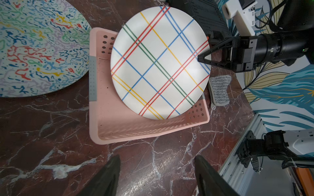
1. What up/down adjustment of the end effector, in its own frame, centers it on the speckled round disc seen at (33, 51)?
[A] down by 6.7 centimeters
[B] up by 6.7 centimeters
B
2. What's the sideways correction so the jaws line up with the speckled round disc seen at (33, 51)?
[A] left by 24.6 centimeters
[B] right by 24.6 centimeters
A
3. How much more forward travel do the fingers need to be level with the speckled round disc seen at (33, 51)?
[A] 10.3 centimeters
[B] 6.1 centimeters
[C] 17.4 centimeters
[D] 29.4 centimeters
C
